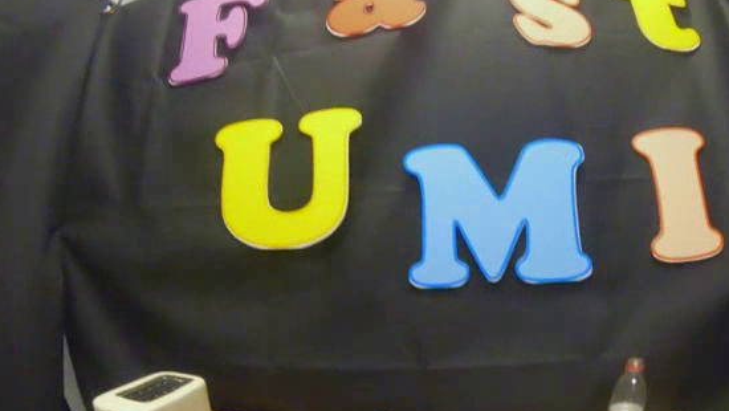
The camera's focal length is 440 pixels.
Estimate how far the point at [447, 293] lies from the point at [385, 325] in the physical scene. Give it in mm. 142mm
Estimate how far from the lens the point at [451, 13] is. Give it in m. 0.905m
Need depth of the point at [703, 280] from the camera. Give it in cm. 65.9cm
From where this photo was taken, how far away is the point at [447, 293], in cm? 79.2cm
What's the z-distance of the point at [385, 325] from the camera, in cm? 80.6cm
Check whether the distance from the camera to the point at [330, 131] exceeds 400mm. yep
